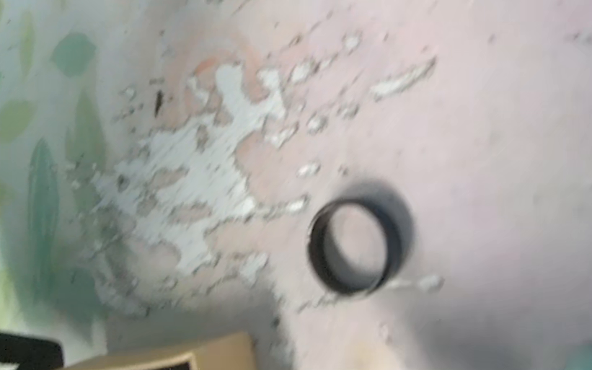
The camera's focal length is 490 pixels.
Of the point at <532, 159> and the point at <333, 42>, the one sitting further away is the point at <333, 42>.
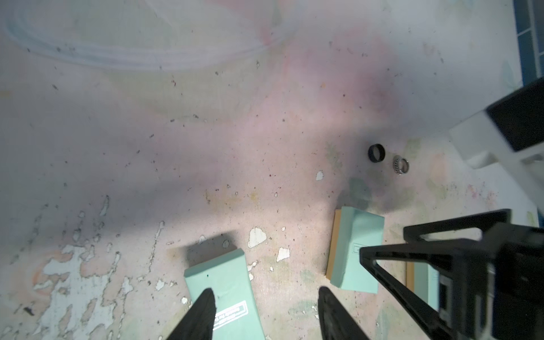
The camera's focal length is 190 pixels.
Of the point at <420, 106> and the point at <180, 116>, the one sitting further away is the point at <420, 106>.
